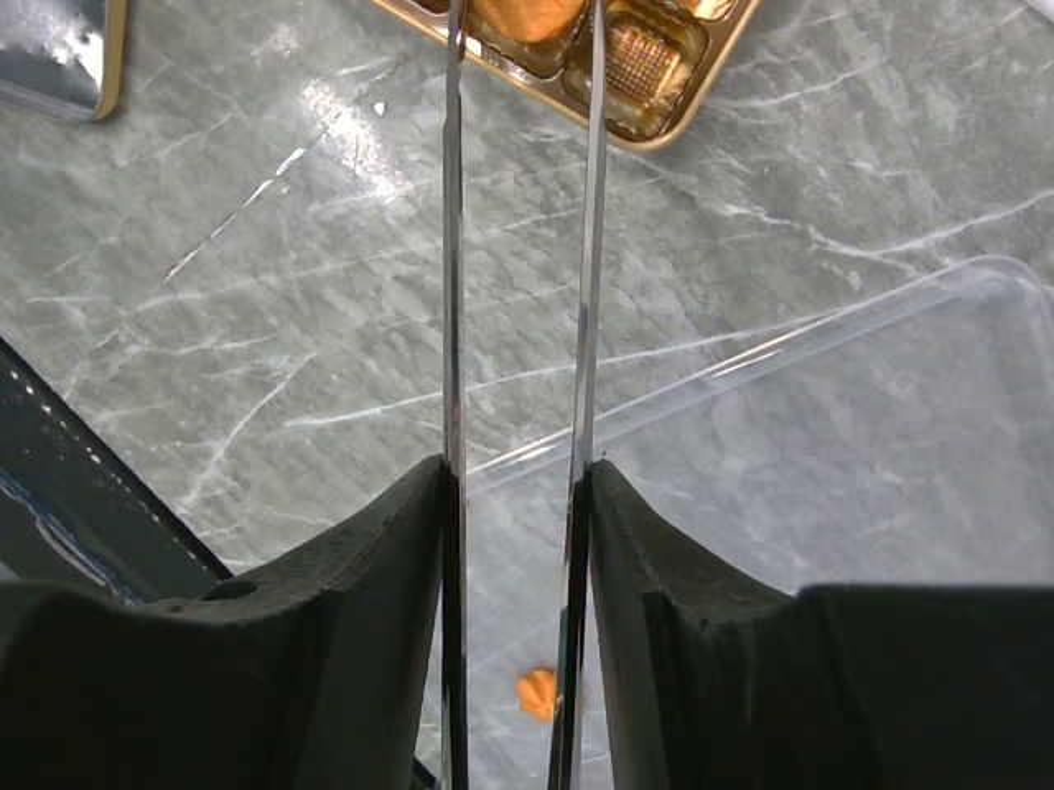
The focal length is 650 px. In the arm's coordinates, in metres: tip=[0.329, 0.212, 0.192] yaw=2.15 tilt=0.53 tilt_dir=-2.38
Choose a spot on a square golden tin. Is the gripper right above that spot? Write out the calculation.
Square golden tin: at (667, 48)
Spot straight below the gripper: (571, 304)
Offset right in the image ~ 0.038 m
Offset up in the image ~ 0.107 m
Image right, in the arm's axes = (cos(yaw), sin(yaw)) = (cos(2.15), sin(2.15)) = (-0.547, 0.837)
Image up, in the arm's axes = (-sin(yaw), cos(yaw)) = (-0.837, -0.547)
Move = offset right * image right + offset up * image up = 0.038 * (-0.547, 0.837) + 0.107 * (-0.837, -0.547) = (-0.110, -0.027) m
Goal = tip + move = (0.329, 0.212) + (-0.110, -0.027) = (0.219, 0.185) m
Length of the move = sqrt((-0.110)**2 + (-0.027)**2) = 0.113 m
Lined up (within 0.02 m)? 0.113 >= 0.02, so no
